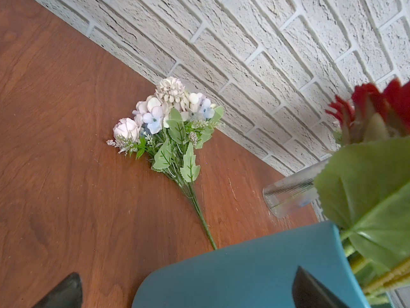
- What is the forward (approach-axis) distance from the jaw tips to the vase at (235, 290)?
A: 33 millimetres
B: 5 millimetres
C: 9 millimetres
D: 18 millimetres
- A
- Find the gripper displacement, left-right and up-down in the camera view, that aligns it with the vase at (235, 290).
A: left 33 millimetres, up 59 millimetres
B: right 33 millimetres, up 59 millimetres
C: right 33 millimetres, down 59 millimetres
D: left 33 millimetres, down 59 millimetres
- C
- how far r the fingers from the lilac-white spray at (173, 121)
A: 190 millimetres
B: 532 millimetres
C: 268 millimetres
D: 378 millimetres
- C
